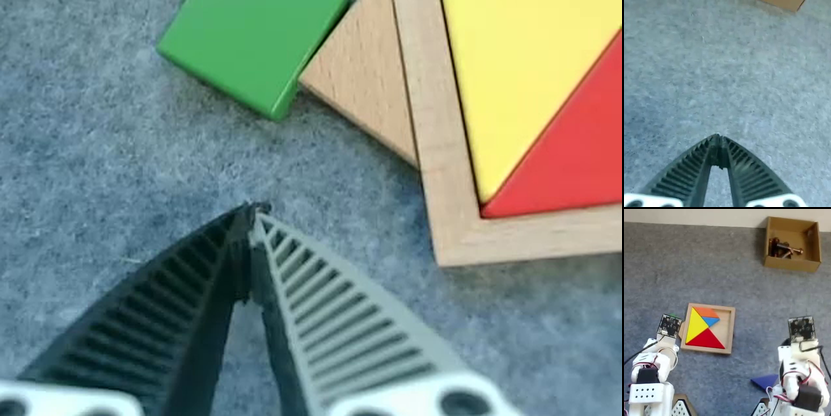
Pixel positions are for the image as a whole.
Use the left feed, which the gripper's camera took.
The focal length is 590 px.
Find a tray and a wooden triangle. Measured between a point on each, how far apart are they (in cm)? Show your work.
Tray: pixel (422, 16), depth ≈ 13.6 cm
Wooden triangle: pixel (364, 69), depth ≈ 13.8 cm
Offset across the image ≈ 1.8 cm
Depth offset = 13.8 − 13.6 = 0.2 cm
Straight-line distance = √(offset across the image² + depth offset²) = √(1.8² + 0.2²) = 1.8 cm
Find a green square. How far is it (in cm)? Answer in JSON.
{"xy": [254, 21], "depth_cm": 14.5}
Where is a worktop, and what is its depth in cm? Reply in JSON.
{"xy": [6, 81], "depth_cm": 17.4}
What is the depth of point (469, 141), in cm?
12.8
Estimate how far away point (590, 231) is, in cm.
11.8
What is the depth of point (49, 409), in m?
0.075
